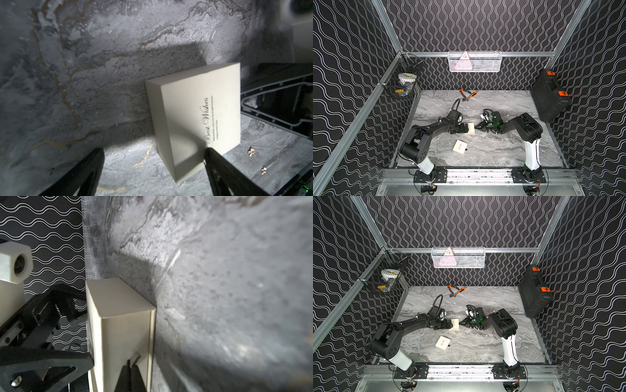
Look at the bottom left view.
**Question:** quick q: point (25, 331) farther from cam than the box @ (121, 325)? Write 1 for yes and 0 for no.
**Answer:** 1

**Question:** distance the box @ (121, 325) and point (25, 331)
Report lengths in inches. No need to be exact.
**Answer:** ~6 in.

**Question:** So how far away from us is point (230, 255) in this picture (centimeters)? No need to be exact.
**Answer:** ~5 cm.

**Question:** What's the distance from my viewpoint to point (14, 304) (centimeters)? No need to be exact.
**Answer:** ~14 cm.

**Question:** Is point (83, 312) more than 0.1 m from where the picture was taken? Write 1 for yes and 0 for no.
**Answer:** 1

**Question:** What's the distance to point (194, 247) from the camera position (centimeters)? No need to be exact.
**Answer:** ~6 cm.

